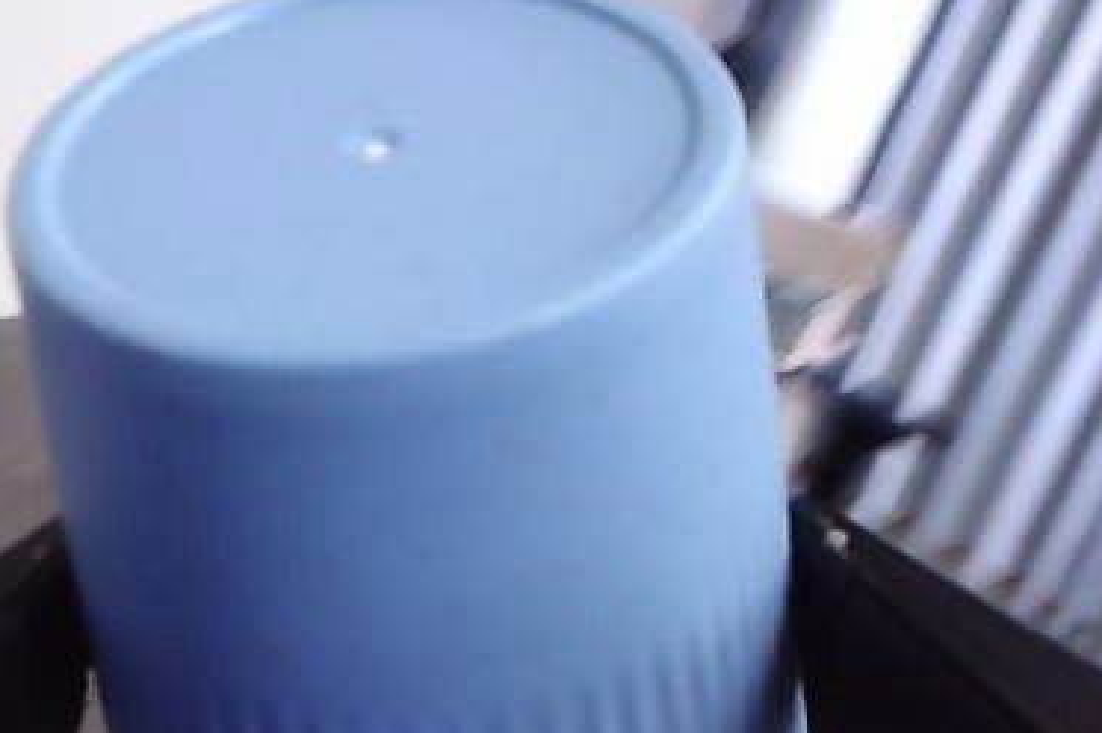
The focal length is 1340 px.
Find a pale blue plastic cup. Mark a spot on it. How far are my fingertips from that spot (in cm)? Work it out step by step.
Where the fingertips would meet: at (440, 548), depth ≈ 13.3 cm
Pale blue plastic cup: at (394, 308), depth ≈ 8.4 cm
Ahead = object depth − fingertip depth = 8.4 − 13.3 = -4.9 cm
Right of the fingertips ≈ -0.3 cm
Down from the fingertips ≈ -2.5 cm
Total distance = √(ahead² + right² + down²) = √((-4.9)² + (-0.3)² + (-2.5)²) = 5.5 cm
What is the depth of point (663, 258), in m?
0.09
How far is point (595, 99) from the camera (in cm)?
10.0
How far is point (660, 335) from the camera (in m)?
0.09
